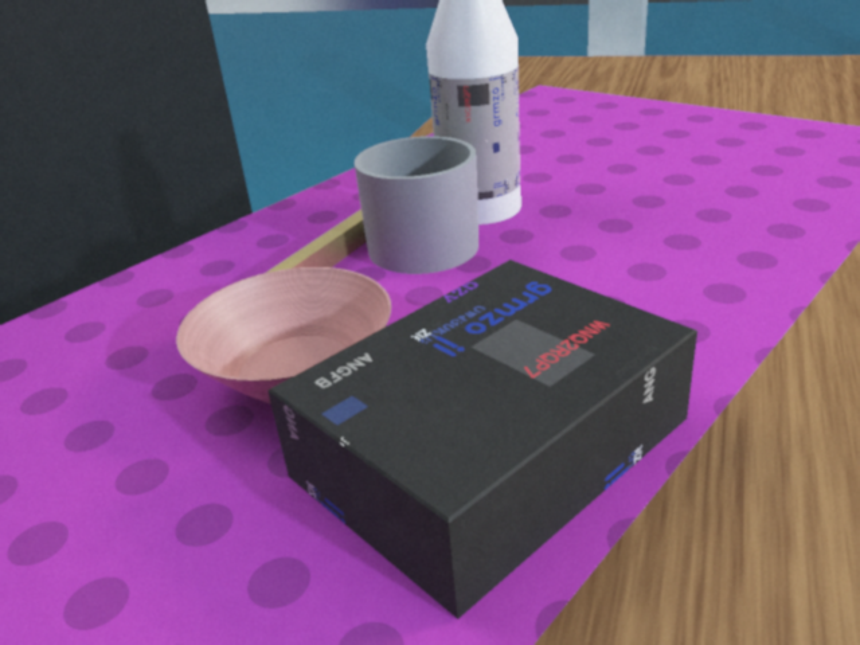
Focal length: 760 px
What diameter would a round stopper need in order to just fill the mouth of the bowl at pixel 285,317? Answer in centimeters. 8.5 centimeters
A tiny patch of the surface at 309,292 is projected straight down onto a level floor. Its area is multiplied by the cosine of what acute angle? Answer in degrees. 53°
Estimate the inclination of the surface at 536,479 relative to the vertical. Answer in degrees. 0°
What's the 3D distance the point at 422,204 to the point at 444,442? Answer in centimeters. 18.0 centimeters
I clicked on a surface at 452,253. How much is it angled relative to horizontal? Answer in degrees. 88°
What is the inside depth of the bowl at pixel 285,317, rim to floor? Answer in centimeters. 2.5 centimeters
